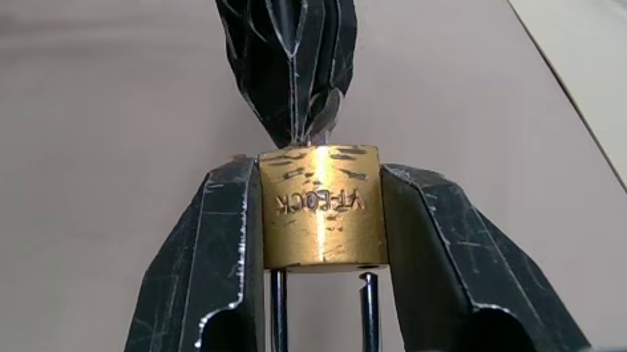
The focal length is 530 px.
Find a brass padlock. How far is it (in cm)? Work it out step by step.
Position in the image: (322, 194)
Edges: (320, 146), (326, 269)
Size in the image = sqrt((326 - 320)^2 + (269 - 146)^2) = 123 px
Real size ≈ 2.4 cm
Distance = focal length * real size / size in the image = 530 * 2.4 / 123 = 10.3 cm
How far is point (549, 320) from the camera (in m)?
0.063
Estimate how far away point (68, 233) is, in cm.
22.1
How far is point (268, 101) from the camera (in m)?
0.117
